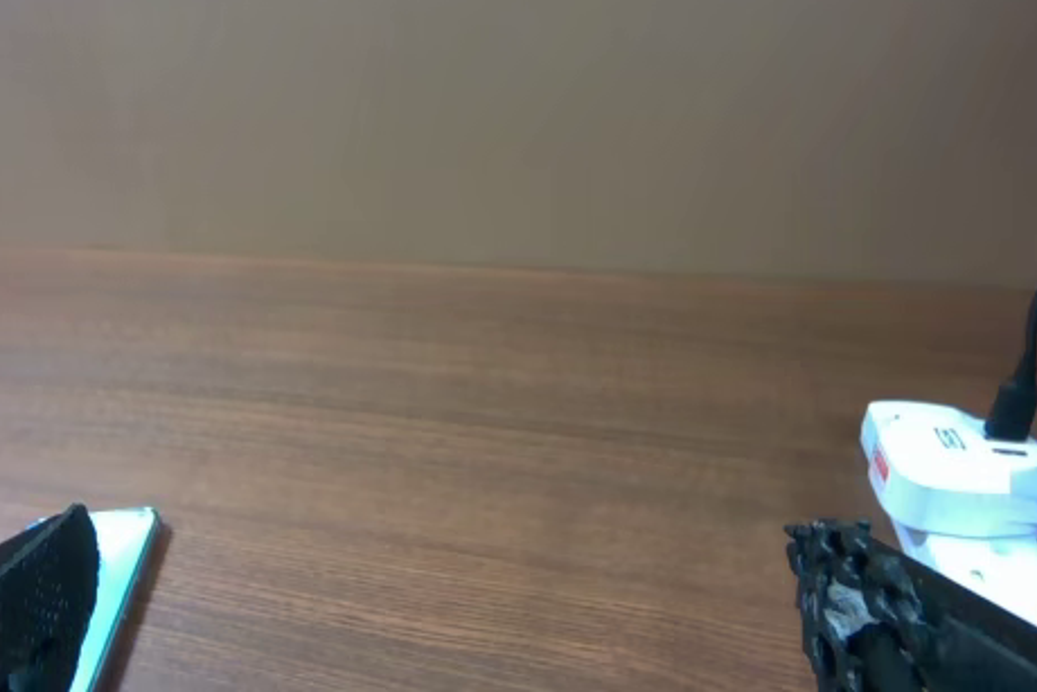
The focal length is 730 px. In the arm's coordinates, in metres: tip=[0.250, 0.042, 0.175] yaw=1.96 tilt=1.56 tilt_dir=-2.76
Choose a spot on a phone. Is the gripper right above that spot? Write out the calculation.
Phone: pixel (129, 526)
Going straight down, the gripper lands: below the image
Error right in the image ≈ -0.165 m
Error up in the image ≈ 0.201 m
Image right, in the arm's axes = (cos(yaw), sin(yaw)) = (cos(1.96), sin(1.96)) = (-0.379, 0.925)
Image up, in the arm's axes = (-sin(yaw), cos(yaw)) = (-0.925, -0.379)
Move = error right × image right + error up × image up = -0.165 × (-0.379, 0.925) + 0.201 × (-0.925, -0.379) = (-0.123, -0.229) m
Goal = tip + move = (0.250, 0.042) + (-0.123, -0.229) = (0.127, -0.187) m
Distance to move = √((-0.123)² + (-0.229)²) = 0.260 m
Lined up (within 0.02 m)? 0.260 ≥ 0.02, so no
